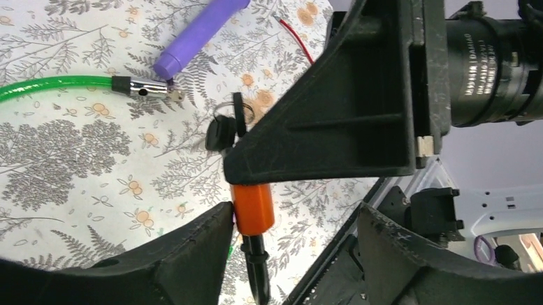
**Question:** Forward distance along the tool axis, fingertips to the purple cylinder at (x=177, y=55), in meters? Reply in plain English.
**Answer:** Counting only the direction the gripper points, the purple cylinder at (x=177, y=55) is ahead of the jaw tips by 0.273 m.

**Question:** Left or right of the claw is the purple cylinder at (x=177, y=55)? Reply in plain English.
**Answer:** From the hand's current position, the purple cylinder at (x=177, y=55) is to the left.

